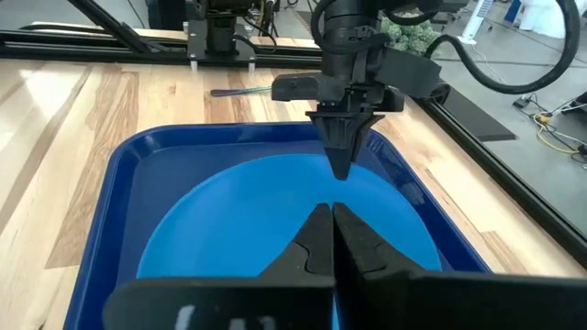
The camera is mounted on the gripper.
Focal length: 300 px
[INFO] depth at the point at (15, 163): 31.4 centimetres
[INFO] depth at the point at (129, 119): 39.9 centimetres
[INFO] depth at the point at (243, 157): 37.8 centimetres
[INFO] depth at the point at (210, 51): 54.3 centimetres
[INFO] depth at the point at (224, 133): 38.5 centimetres
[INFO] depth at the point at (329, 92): 23.9 centimetres
